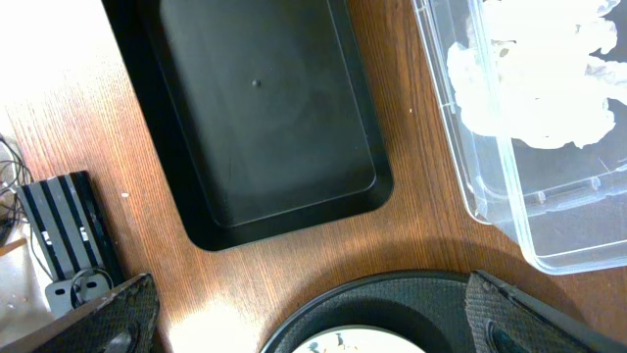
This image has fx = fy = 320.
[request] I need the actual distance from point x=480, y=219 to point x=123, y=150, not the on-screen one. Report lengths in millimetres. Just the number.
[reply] 357
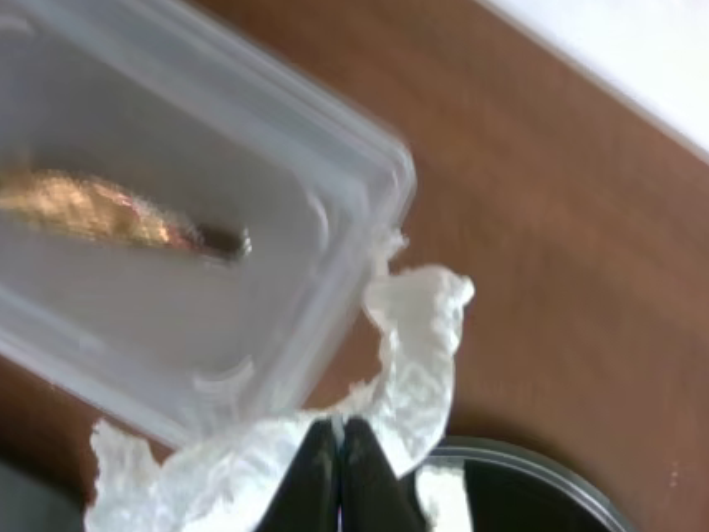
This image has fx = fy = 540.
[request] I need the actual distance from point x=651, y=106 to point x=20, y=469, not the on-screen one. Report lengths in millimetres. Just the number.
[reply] 530
